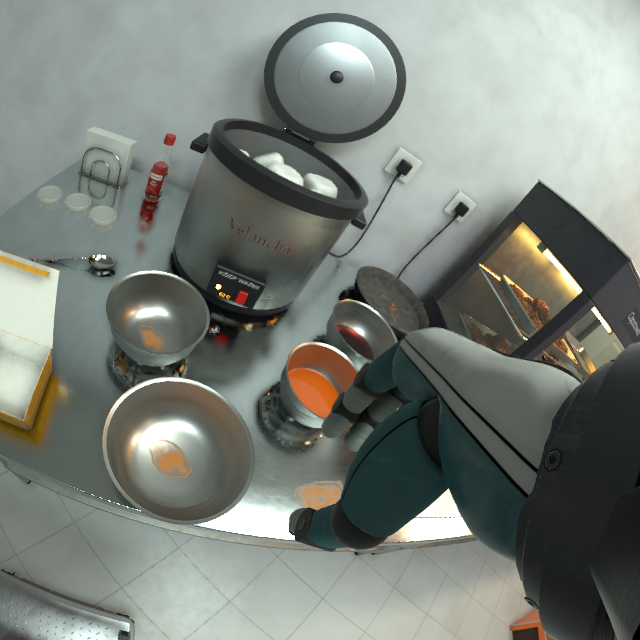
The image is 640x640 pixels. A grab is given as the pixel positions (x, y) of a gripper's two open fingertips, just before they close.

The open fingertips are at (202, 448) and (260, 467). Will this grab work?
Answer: Yes

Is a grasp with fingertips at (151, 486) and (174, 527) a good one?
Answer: No

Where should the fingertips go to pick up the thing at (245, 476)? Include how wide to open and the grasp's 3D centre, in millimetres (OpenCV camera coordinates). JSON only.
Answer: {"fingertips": [[94, 419], [155, 439]], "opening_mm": 86, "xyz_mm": [-249, 140, 347]}

